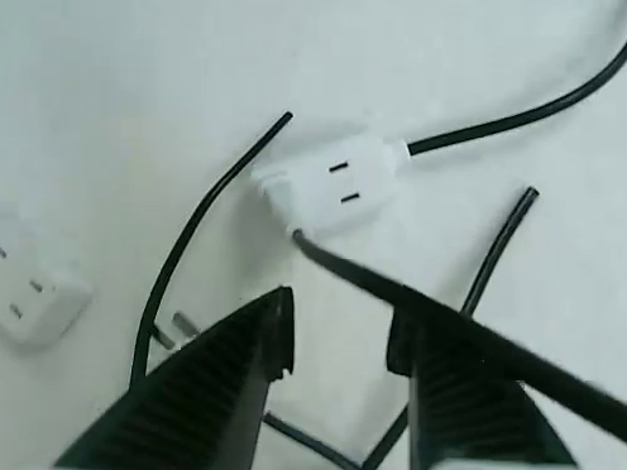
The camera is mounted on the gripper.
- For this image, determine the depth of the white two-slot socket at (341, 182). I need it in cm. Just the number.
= 19.3
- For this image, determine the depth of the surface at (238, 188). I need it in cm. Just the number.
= 22.7
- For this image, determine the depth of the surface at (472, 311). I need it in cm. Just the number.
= 20.2
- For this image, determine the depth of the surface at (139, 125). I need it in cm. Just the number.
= 23.9
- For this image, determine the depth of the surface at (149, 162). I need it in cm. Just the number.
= 23.6
